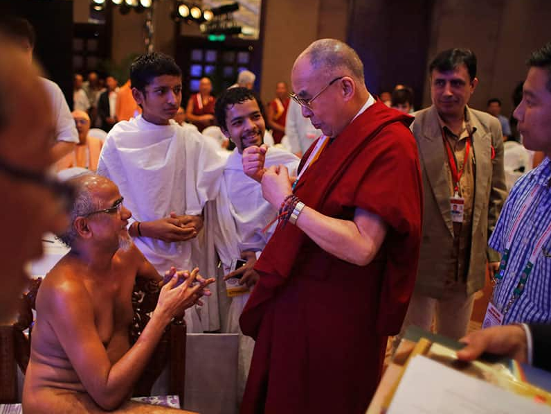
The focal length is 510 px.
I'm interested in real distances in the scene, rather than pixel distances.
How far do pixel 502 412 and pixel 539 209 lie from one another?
80 centimetres

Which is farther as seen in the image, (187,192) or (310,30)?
(310,30)

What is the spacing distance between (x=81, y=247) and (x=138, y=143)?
2.58 feet

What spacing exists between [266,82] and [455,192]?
8.08 metres

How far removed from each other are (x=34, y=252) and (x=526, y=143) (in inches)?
53.1

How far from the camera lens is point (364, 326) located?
5.93 feet

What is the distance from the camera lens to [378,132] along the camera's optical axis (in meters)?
1.72

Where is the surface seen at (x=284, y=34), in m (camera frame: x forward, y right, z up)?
(9.87, 0.18, 3.30)

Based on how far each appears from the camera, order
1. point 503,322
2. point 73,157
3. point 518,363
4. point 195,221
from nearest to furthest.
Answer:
point 518,363
point 503,322
point 195,221
point 73,157

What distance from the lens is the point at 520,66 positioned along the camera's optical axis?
9.11 metres

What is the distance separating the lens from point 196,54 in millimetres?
13152

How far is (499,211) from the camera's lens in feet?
8.99

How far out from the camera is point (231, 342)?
6.84 feet

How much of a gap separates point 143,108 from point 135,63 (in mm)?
212

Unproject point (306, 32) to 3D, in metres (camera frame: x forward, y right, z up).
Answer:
(9.84, 0.60, 3.32)

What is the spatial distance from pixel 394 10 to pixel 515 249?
29.6ft

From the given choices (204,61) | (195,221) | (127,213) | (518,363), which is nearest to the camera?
(518,363)

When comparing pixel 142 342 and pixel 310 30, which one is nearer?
pixel 142 342

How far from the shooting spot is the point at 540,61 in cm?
142

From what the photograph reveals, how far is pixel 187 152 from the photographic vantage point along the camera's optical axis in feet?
8.04

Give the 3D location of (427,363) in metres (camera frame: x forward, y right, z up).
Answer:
(0.92, 0.27, -0.28)

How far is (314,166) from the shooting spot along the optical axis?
5.99ft

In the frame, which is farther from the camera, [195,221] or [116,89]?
[116,89]
